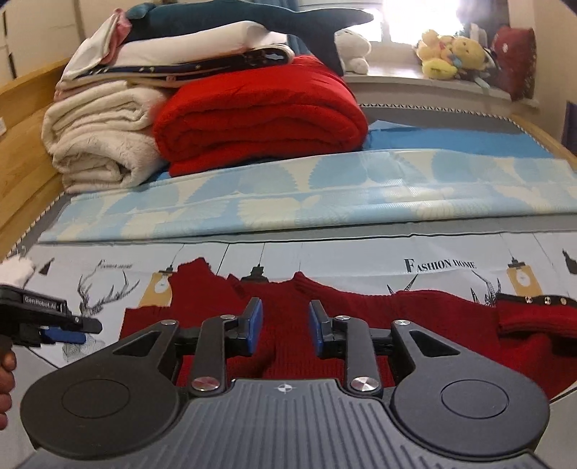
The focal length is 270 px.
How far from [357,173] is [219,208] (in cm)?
31.0

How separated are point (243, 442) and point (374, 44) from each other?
2.029 m

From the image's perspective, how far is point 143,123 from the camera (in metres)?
0.667

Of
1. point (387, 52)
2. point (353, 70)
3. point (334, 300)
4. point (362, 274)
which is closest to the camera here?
point (334, 300)

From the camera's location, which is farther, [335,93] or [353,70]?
[353,70]

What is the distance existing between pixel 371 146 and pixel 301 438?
2.364 feet

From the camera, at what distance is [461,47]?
76.1cm

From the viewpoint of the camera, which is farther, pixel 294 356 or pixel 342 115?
pixel 342 115

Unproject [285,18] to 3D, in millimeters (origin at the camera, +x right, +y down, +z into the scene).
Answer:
(0, -649, 584)

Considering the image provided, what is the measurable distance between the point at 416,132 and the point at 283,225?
561 millimetres

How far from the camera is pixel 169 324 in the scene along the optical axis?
3.44 inches

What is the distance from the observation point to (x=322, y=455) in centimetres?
3.7

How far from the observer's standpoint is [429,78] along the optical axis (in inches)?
33.63

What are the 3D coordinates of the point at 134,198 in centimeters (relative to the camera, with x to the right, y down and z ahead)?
(-43.7, -12.8, 68.9)

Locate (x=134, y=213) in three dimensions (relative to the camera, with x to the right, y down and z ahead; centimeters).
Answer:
(-39.1, -7.6, 62.3)

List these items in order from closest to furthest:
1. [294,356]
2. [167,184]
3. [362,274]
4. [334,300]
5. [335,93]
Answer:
[294,356] → [334,300] → [362,274] → [335,93] → [167,184]

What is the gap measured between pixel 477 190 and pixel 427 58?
848mm

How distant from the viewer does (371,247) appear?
1.377ft

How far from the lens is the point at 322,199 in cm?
52.3

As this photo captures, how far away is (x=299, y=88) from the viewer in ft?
1.786

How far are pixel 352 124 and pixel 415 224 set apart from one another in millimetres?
306

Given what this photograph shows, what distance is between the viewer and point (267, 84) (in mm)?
550
